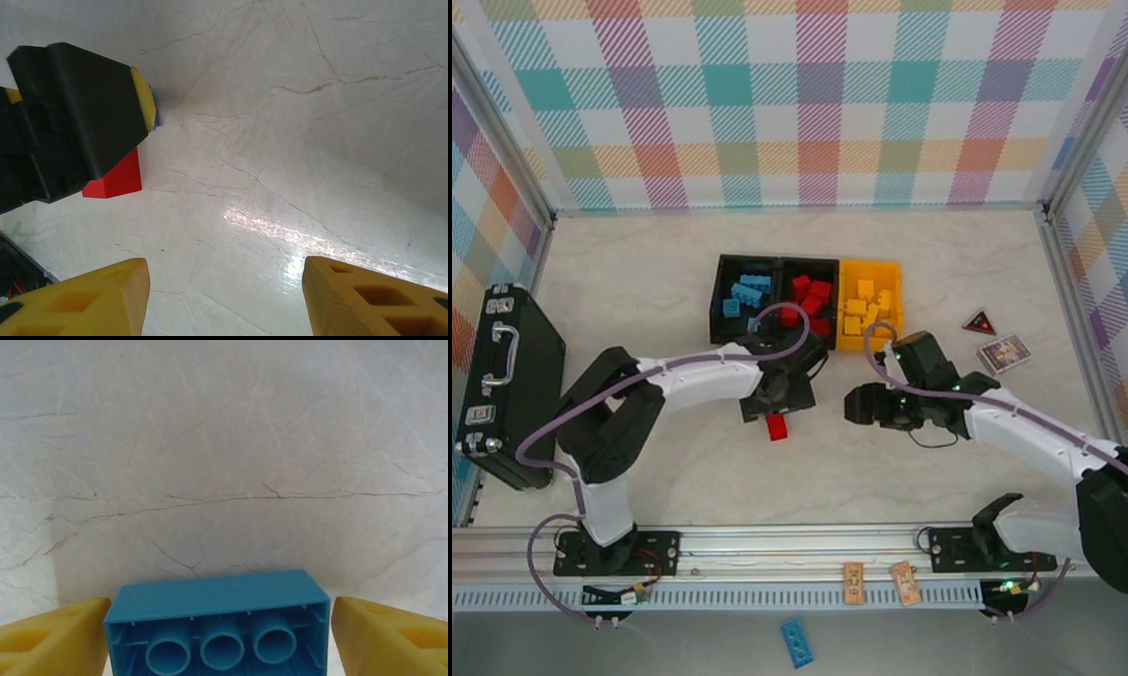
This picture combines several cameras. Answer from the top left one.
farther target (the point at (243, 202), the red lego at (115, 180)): red lego at (115, 180)
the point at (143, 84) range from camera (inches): 5.9
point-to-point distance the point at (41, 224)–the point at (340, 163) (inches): 13.9
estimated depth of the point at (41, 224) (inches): 13.2
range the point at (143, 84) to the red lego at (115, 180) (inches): 3.1
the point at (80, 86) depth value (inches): 4.7
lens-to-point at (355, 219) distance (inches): 5.1
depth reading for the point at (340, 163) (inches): 5.1
